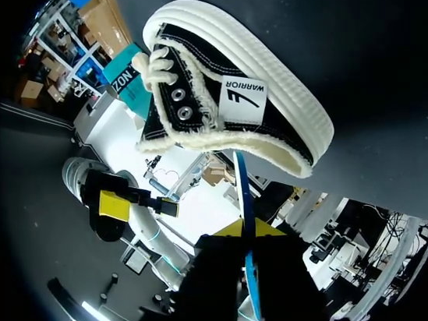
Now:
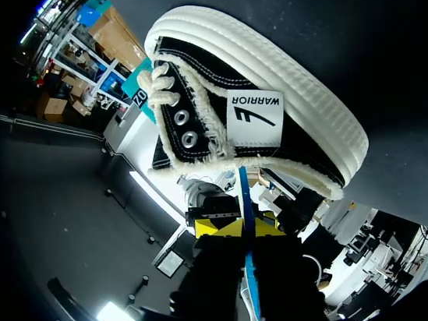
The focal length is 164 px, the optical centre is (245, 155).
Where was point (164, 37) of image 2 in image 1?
[168, 24]
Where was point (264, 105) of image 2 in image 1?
[252, 90]
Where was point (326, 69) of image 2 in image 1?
[303, 68]
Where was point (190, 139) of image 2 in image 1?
[185, 113]
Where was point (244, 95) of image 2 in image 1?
[236, 81]
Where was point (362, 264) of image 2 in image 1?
[329, 262]
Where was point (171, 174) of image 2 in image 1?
[165, 142]
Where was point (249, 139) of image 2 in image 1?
[237, 116]
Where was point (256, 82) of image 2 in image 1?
[246, 72]
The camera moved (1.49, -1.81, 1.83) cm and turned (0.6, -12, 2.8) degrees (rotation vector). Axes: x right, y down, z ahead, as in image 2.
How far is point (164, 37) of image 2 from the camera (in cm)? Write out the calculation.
Match in image 1: (168, 24)
Lens distortion: too large to triangulate
Depth ≈ 10.1 cm
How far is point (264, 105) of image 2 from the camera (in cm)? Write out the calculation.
Match in image 1: (252, 90)
Lens distortion: small
Without the rotation = (252, 90) rotated by (-0.6, 12, -2.8) degrees = (284, 89)
Shift in x = 284 - 264 = 20 px
Pixels from centre = 284 - 245 = 39 px
Depth = (focal length * move right - pixels from centre * move ahead) / shift = (164 * 1.49 - 39 * 1.83) / 20 = (244.36 - 71.37) / 20 = 172.99 / 20 = 8.6 cm
